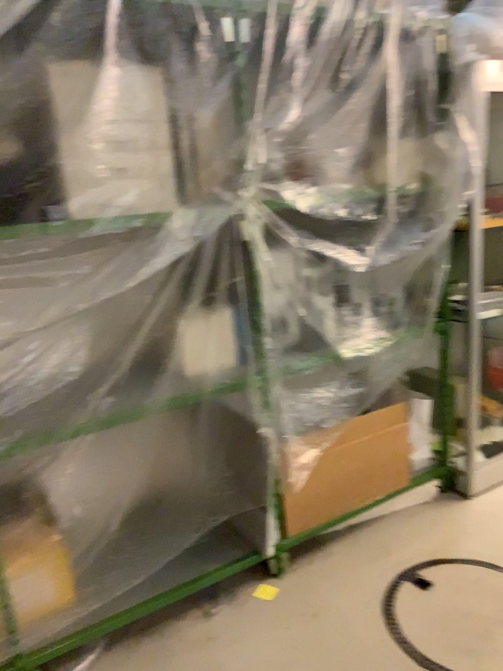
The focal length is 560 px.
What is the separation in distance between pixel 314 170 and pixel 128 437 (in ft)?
3.82

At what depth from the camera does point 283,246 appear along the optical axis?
2049mm

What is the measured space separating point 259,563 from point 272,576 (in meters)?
0.08

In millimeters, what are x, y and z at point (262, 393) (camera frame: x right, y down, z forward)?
(44, 247, 2115)

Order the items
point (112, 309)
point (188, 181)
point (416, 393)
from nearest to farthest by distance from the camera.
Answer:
1. point (112, 309)
2. point (188, 181)
3. point (416, 393)

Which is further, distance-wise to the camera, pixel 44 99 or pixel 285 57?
pixel 285 57

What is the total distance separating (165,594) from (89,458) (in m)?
0.70

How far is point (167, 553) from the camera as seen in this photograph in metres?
2.00

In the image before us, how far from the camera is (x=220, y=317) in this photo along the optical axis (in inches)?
82.3

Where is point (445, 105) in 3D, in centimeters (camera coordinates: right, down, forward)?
(81, -93, 231)

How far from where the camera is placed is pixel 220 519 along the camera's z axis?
2.13 metres

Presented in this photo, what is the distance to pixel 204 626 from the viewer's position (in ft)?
6.88

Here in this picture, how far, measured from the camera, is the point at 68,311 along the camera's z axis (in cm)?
163

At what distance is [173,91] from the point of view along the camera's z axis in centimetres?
181

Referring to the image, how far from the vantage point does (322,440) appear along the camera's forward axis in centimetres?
231

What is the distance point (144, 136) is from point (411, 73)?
43.7 inches

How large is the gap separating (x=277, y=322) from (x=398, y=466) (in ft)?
3.20

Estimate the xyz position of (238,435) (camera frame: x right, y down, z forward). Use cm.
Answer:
(-5, 41, 212)

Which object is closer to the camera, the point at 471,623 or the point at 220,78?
the point at 220,78

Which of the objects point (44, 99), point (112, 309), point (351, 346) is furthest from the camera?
point (351, 346)

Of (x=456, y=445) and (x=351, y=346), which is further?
(x=456, y=445)

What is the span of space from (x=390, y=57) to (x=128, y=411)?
5.45 feet

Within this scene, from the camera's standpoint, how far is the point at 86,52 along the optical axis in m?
1.59
